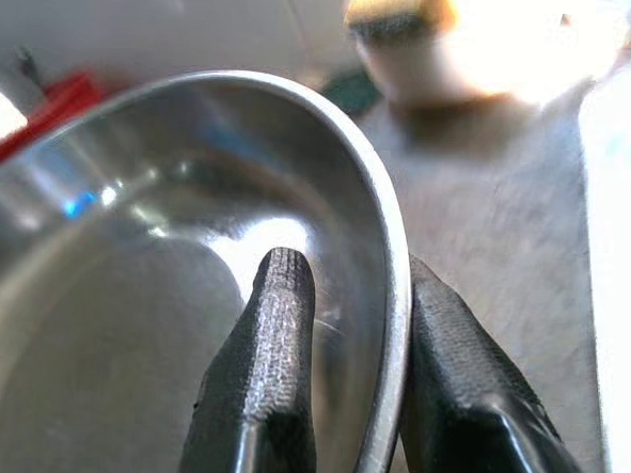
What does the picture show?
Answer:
Two black gripper fingers straddle the rim of a shiny metal bowl or basin.
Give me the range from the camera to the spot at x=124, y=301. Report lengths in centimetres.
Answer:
~16.5 centimetres
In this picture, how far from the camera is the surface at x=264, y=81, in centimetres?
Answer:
~12.8 centimetres
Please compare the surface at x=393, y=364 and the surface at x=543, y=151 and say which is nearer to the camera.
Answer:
the surface at x=393, y=364
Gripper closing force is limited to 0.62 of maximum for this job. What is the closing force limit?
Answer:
The closing force limit is 0.62 of maximum.
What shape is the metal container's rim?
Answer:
Round and curved
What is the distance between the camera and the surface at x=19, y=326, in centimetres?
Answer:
~17.0 centimetres
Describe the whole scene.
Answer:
A large, shiny metal bowl or basin sits on a grey surface, with a dark gripper finger on each side of its rim. Behind it are a blurry red object on the left and a light-coloured container with a yellow and dark item on top. Bright light washes out the upper right.
